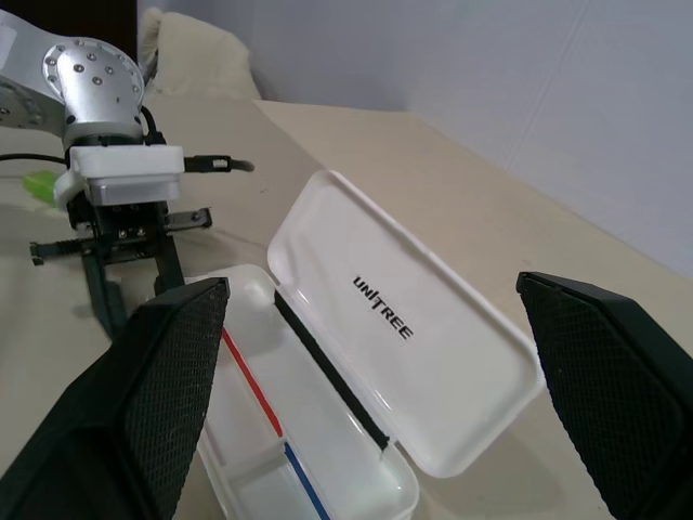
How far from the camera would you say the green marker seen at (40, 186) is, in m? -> 0.340m, roughly.
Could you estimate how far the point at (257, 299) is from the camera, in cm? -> 32.3cm or so.
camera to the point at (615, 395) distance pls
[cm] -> Looks like 6.8cm.
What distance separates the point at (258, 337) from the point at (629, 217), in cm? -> approx 54.9cm
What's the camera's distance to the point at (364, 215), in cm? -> About 28.2cm.
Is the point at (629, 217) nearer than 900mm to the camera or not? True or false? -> True
